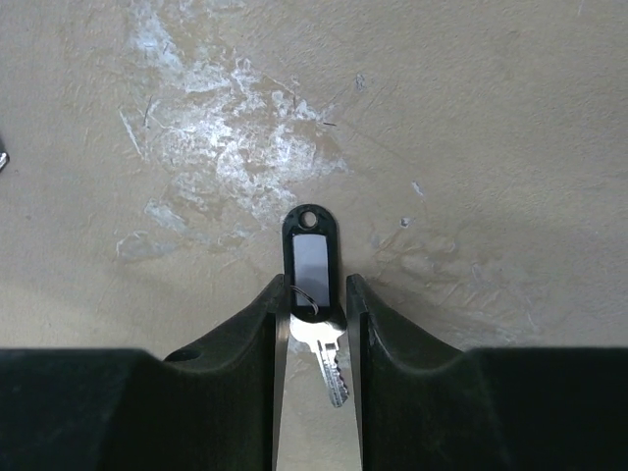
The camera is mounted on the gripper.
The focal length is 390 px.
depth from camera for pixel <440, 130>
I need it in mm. Its depth is about 137 mm.
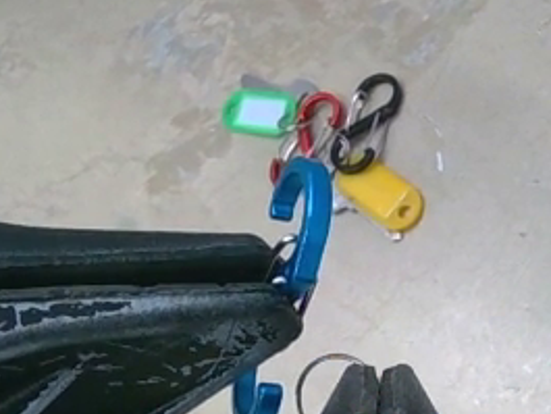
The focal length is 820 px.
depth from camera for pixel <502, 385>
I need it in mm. Its depth is about 302 mm.
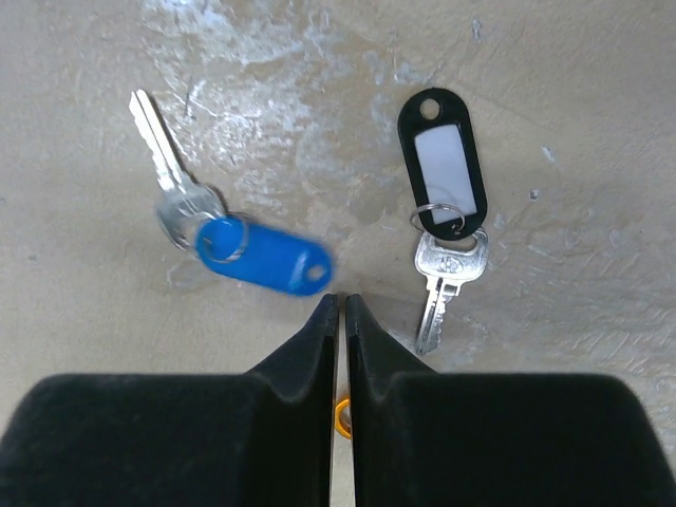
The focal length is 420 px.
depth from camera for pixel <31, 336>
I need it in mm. Its depth is about 166 mm.
